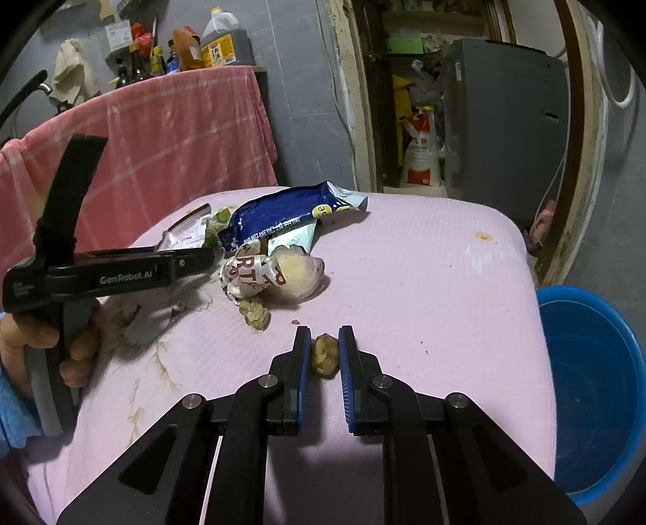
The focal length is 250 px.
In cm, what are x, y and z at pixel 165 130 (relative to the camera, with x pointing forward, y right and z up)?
(31.5, -26.6, 23.9)

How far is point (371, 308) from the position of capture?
0.139m

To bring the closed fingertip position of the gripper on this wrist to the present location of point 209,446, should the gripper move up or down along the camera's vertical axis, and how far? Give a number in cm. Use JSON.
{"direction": "down", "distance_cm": 1.7}

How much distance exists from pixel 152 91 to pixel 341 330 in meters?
0.458

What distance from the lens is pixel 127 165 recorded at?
0.890 feet

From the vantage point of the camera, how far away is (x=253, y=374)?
0.375 ft

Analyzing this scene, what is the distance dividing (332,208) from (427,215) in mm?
88

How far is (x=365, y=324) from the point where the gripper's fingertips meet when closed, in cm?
2.4

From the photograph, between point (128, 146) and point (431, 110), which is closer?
point (128, 146)

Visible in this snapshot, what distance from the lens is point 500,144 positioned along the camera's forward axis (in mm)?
687

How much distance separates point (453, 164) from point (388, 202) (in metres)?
1.085

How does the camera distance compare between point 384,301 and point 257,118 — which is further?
point 257,118

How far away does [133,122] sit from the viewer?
252 mm

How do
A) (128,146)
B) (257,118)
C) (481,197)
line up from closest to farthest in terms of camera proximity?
(128,146) < (257,118) < (481,197)

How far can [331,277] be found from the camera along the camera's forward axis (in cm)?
16.8

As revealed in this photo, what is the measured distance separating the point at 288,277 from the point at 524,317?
0.149 meters

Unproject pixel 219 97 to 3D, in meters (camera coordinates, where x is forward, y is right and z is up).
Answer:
(0.397, -0.213, 0.359)

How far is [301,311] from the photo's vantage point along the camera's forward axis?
0.149 m

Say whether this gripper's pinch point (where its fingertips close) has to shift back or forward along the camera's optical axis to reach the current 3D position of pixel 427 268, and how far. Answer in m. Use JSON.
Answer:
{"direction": "forward", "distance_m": 0.025}

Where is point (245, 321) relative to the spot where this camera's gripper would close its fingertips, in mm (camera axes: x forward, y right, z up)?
(17, -47, 4)

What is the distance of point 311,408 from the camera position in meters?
0.097

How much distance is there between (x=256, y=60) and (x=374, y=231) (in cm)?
66.1

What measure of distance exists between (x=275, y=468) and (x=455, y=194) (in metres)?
1.279

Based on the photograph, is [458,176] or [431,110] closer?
[458,176]

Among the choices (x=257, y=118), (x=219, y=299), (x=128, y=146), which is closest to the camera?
(x=219, y=299)

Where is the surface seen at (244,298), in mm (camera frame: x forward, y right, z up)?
(154, -49, -18)

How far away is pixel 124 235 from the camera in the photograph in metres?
0.296
